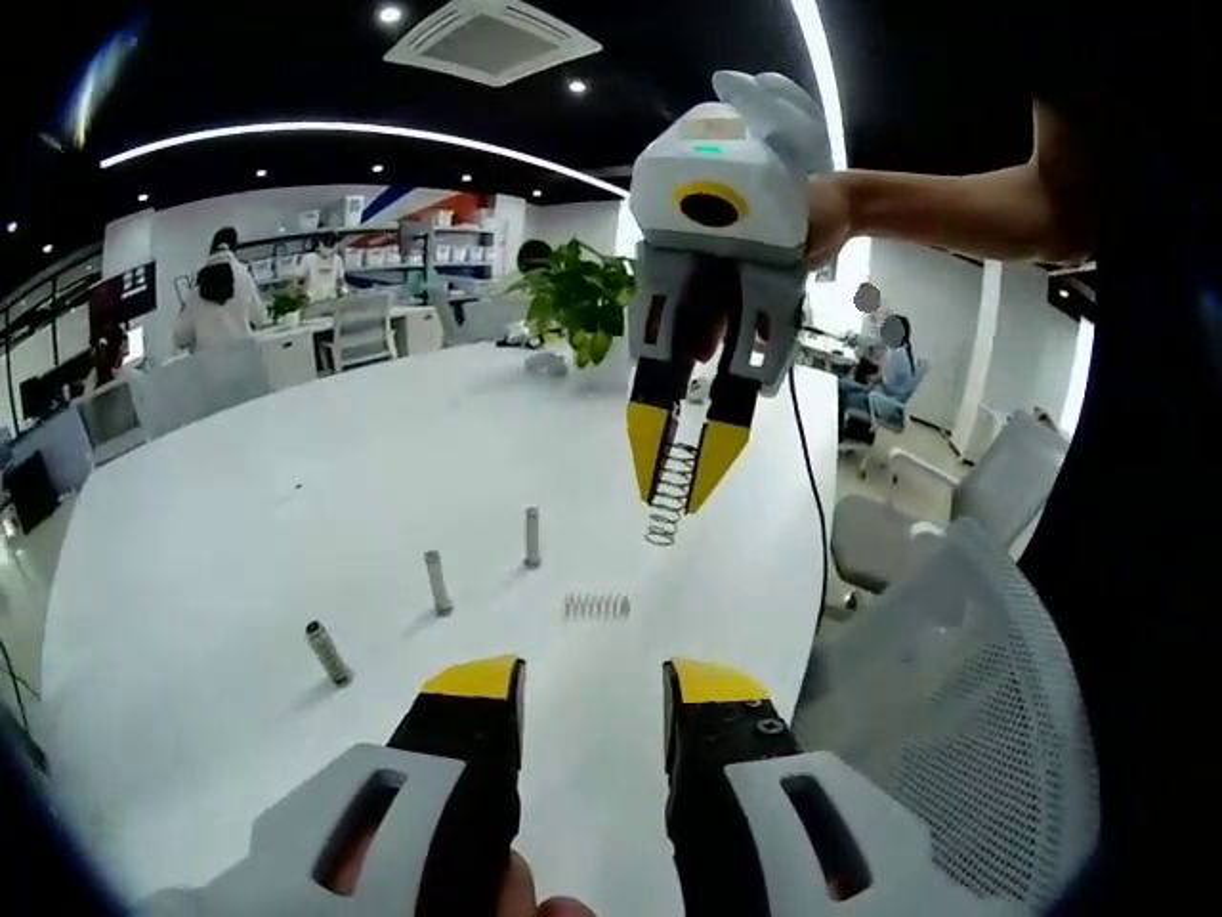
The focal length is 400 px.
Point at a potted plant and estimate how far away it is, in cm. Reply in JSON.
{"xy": [579, 287], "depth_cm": 75.2}
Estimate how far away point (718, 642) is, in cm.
29.4
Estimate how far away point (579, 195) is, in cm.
564.6
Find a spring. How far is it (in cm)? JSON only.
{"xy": [583, 606], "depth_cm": 32.2}
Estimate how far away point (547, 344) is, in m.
1.32
